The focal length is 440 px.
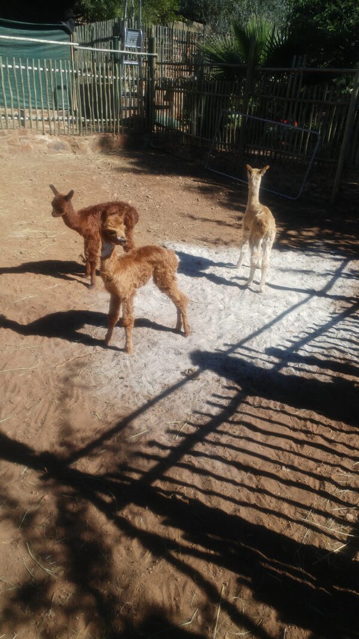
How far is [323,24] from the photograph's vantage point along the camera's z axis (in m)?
11.4

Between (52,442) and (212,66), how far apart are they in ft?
37.8

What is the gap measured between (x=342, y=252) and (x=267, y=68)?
569 cm

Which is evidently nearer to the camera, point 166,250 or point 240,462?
point 240,462

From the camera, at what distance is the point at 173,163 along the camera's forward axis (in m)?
12.5

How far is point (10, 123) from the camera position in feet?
38.4

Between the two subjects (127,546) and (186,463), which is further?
(186,463)

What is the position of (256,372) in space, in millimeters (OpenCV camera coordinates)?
(795, 545, 4555)

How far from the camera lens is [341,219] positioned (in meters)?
9.27

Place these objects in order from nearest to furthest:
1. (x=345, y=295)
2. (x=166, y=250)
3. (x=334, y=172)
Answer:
1. (x=166, y=250)
2. (x=345, y=295)
3. (x=334, y=172)

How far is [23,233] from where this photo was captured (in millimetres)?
7309

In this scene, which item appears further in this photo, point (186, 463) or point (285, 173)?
point (285, 173)

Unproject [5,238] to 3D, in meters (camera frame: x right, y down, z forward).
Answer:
(-2.81, -1.31, 7.11)

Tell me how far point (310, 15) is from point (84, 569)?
15.1 metres

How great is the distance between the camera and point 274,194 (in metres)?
10.7

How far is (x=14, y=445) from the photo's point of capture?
143 inches

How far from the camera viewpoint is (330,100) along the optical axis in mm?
9602

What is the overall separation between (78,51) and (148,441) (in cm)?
1262

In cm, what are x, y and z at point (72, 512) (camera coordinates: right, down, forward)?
(-76, 136, 310)

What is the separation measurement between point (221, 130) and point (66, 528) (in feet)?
37.2

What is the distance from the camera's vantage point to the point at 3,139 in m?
10.8

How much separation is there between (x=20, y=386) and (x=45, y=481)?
1209 millimetres

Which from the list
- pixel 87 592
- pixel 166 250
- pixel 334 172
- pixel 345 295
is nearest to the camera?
pixel 87 592
